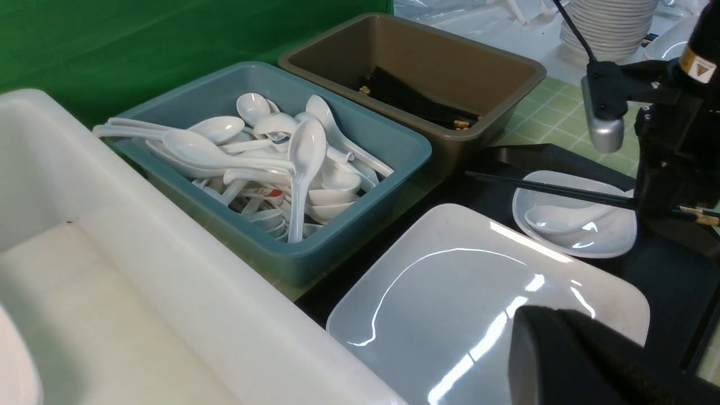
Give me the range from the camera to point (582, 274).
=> ~0.513 meters
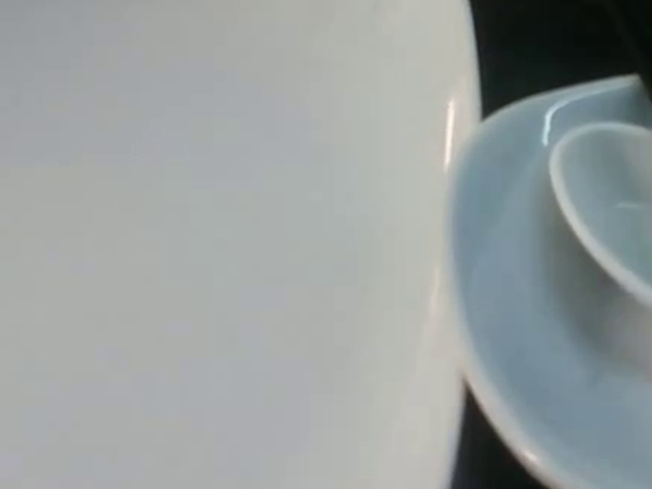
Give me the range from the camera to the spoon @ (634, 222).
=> ~0.287 meters
